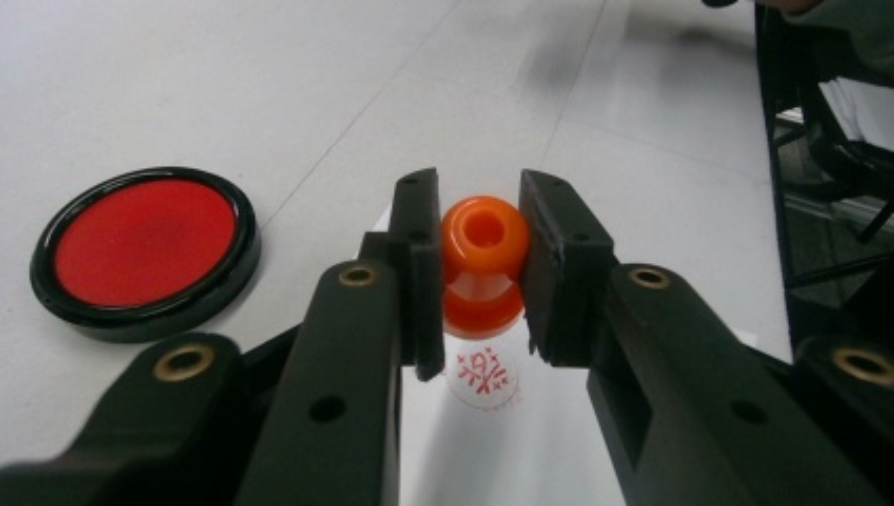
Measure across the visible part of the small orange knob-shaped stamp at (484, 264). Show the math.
True size ≈ 3.1 cm
Opposite edges: (484, 197), (484, 336)
Size in the image = 336 - 197 = 139 px
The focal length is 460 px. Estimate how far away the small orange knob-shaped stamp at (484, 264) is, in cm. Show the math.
Distance = focal length · true size / size in the image = 460 · 3.1 / 139 = 10.3 cm
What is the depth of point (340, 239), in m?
0.177
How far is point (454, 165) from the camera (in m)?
0.208
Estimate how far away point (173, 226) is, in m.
0.158
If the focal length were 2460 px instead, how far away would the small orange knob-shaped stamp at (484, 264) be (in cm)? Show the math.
Distance = focal length · true size / size in the image = 2460 · 3.1 / 139 = 54.9 cm
